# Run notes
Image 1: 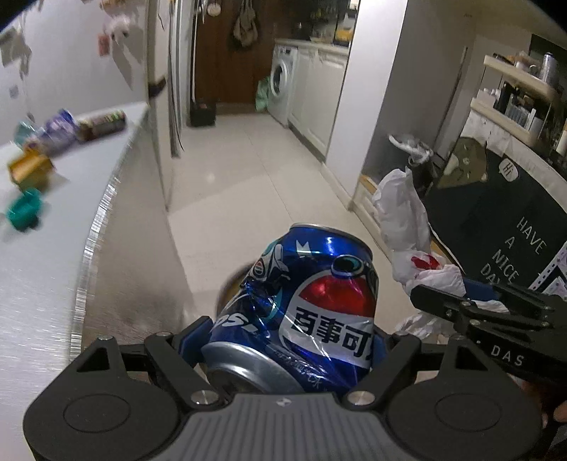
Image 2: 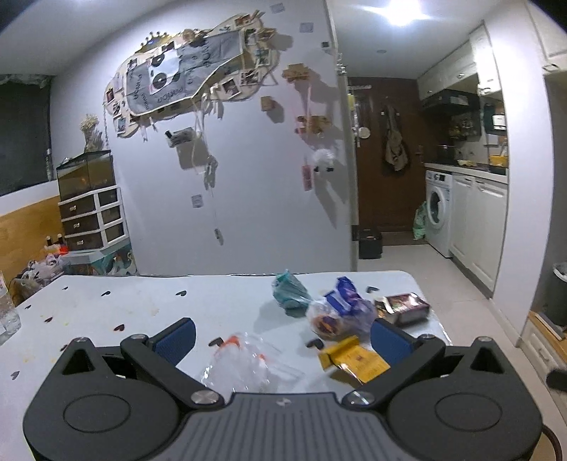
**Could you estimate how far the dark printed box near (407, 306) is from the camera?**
approx. 39.7 cm

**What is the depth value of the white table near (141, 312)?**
approx. 52.7 cm

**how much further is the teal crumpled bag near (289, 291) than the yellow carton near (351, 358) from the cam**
approx. 15.8 cm

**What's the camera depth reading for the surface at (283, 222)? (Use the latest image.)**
approx. 113.2 cm

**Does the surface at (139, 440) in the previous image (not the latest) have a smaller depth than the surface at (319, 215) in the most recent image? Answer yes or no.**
yes

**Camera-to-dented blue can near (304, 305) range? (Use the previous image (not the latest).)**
approx. 11.5 cm

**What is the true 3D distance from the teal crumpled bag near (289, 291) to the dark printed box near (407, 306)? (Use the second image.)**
approx. 20.8 cm

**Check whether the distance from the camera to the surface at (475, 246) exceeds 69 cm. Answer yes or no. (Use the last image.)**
yes

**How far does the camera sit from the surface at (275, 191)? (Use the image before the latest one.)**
approx. 162.4 cm

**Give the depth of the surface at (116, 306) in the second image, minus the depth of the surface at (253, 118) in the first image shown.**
-202.1 cm

